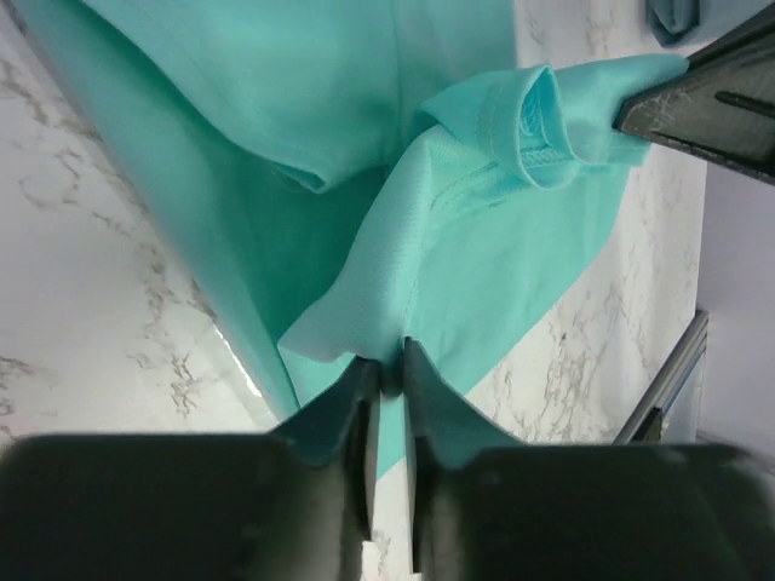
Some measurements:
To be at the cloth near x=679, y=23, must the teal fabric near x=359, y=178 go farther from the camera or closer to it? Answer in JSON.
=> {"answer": "farther"}
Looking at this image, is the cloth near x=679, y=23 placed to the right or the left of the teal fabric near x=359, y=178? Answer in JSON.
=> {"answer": "right"}
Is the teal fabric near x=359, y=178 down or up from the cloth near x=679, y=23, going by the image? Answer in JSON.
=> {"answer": "down"}
